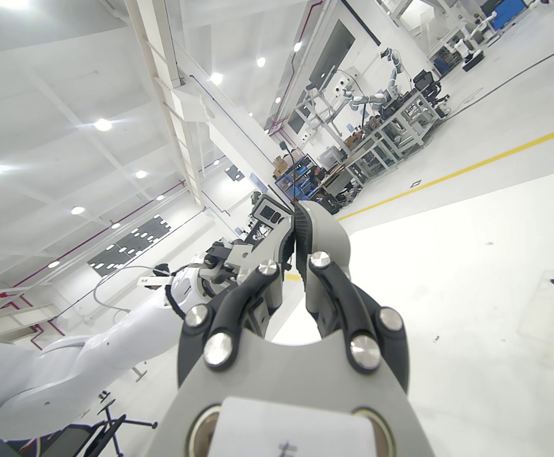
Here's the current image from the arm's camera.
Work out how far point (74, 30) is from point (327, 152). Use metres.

4.778 m

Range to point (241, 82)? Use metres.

5.861 m

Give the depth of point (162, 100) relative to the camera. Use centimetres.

479.0 cm

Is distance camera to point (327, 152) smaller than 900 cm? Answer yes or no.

yes

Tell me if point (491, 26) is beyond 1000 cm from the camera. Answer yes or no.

no

